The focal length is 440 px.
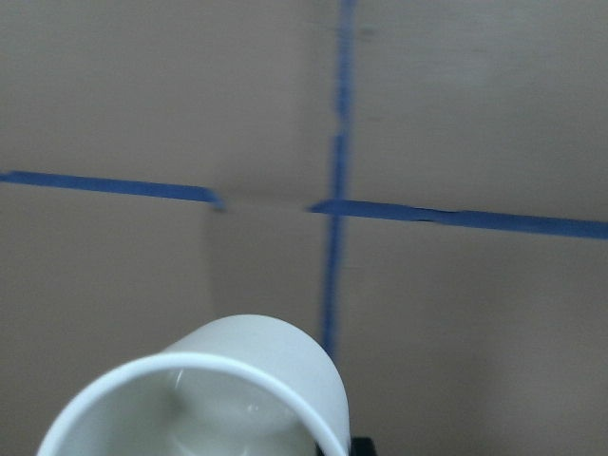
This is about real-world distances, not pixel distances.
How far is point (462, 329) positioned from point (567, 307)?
5.9 cm

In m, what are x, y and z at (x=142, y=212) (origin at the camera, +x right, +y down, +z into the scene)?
(-0.115, -0.010, 0.309)

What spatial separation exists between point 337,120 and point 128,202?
158 mm

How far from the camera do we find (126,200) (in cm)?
31.2

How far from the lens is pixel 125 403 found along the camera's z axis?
0.14 metres

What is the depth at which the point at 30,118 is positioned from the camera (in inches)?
13.03

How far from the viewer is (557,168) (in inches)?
9.86

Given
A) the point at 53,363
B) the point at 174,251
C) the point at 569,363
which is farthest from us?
the point at 53,363

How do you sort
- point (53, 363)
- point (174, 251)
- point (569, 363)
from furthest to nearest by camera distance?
point (53, 363)
point (174, 251)
point (569, 363)

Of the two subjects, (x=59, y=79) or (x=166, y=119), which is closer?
(x=166, y=119)

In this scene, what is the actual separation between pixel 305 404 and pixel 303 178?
18.6cm

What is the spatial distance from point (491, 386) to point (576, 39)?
205 mm

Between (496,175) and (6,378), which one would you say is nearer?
(496,175)

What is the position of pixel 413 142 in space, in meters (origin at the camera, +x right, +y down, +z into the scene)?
(0.066, -0.052, 0.268)

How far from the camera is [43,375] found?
0.33 metres

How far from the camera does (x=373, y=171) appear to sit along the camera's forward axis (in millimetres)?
273

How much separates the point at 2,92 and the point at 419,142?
1.035 feet

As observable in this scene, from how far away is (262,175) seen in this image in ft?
0.95

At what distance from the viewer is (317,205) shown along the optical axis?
0.28m

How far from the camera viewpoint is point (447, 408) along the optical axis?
0.26m

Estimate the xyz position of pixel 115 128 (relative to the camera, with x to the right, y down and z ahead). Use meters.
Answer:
(-0.136, -0.070, 0.314)

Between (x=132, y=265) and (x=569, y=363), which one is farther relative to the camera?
(x=132, y=265)

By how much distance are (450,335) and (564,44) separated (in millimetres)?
181
